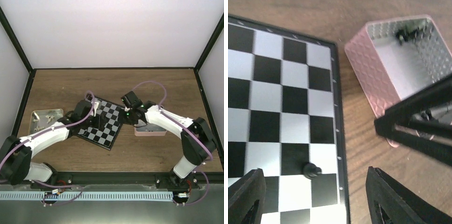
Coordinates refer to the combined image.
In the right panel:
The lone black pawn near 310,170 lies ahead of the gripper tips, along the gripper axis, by 7.1 cm.
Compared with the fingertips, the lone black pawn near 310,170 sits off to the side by 0.5 cm left.
